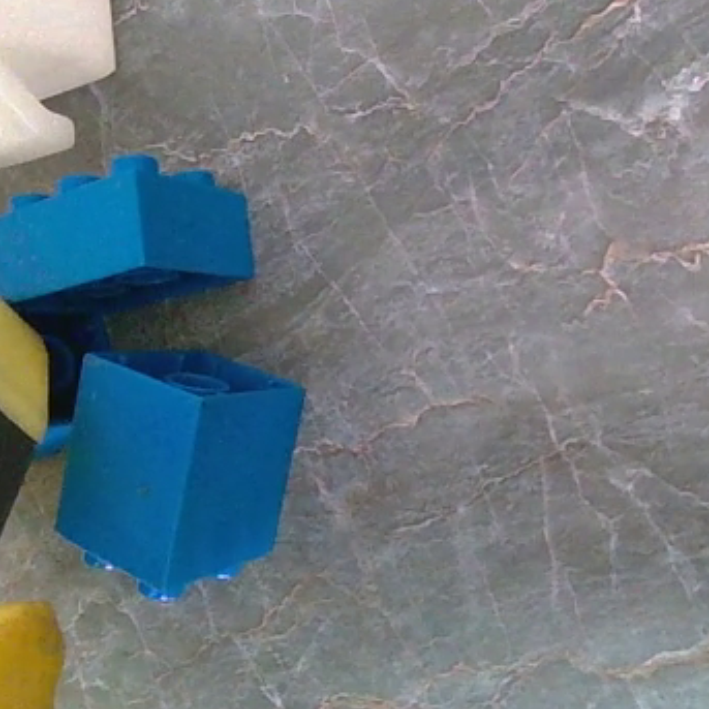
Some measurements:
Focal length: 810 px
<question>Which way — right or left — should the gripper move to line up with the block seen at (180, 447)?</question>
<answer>left</answer>
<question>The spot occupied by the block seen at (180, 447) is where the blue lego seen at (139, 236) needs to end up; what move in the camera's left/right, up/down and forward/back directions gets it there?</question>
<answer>0.010 m to the right; 0.039 m down; 0.005 m back</answer>
